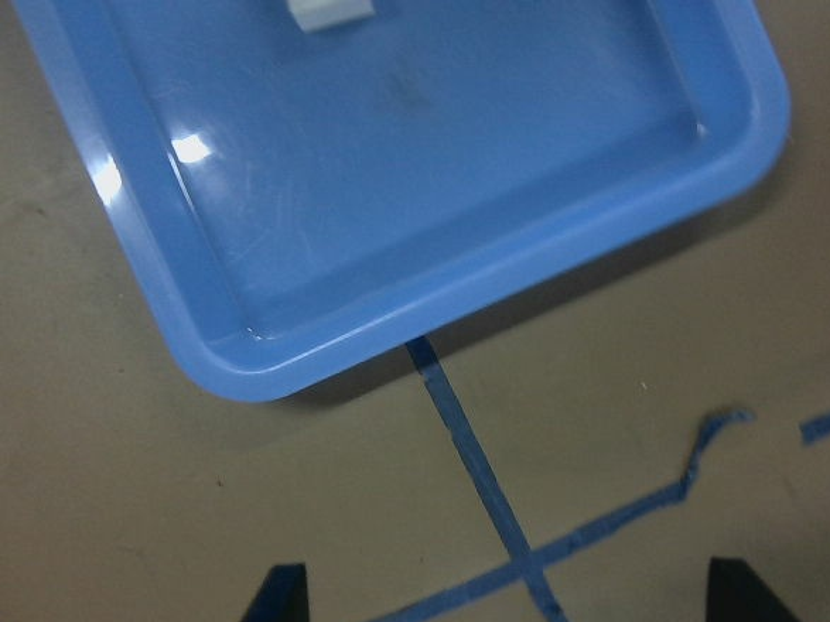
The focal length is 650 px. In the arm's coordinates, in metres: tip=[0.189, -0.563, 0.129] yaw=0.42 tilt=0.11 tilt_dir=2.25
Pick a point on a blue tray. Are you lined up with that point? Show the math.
Blue tray: pixel (321, 197)
Spot straight below the gripper: (492, 472)
Offset right in the image ~ -0.073 m
Offset up in the image ~ 0.125 m
Image right, in the arm's axes = (cos(yaw), sin(yaw)) = (cos(0.42), sin(0.42)) = (0.913, 0.408)
Image up, in the arm's axes = (-sin(yaw), cos(yaw)) = (-0.408, 0.913)
Move = offset right * image right + offset up * image up = -0.073 * (0.913, 0.408) + 0.125 * (-0.408, 0.913) = (-0.118, 0.084) m
New position = tip + move = (0.189, -0.563) + (-0.118, 0.084) = (0.071, -0.479) m
Distance to move = sqrt((-0.118)**2 + 0.084**2) = 0.145 m
Lined up (within 0.02 m)? 0.145 >= 0.02, so no
